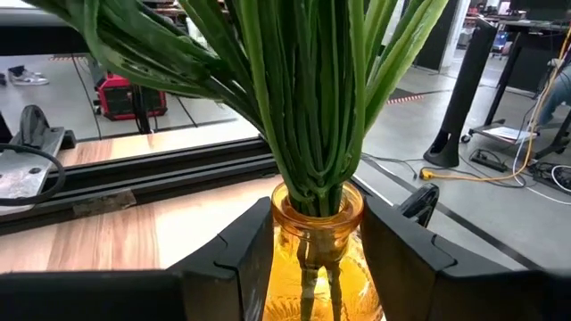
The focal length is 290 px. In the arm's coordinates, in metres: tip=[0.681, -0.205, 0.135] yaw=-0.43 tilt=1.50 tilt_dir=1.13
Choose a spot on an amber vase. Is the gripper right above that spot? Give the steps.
Amber vase: at (317, 234)
Spot straight below the gripper: below the image
Error right in the image ≈ -0.002 m
Error up in the image ≈ -0.019 m (measured parallel to the ground, though from here the point appears above the landing spot)
Image right, in the arm's axes = (cos(yaw), sin(yaw)) = (cos(-0.43), sin(-0.43)) = (0.909, -0.417)
Image up, in the arm's axes = (-sin(yaw), cos(yaw)) = (0.417, 0.909)
Move = error right × image right + error up × image up = -0.002 × (0.909, -0.417) + (-0.019) × (0.417, 0.909) = (-0.010, -0.016) m
New position = tip + move = (0.681, -0.205) + (-0.010, -0.016) = (0.671, -0.221) m
Length of the move = √((-0.010)² + (-0.016)²) = 0.019 m
Lined up (within 0.02 m)? 0.019 < 0.02, so yes
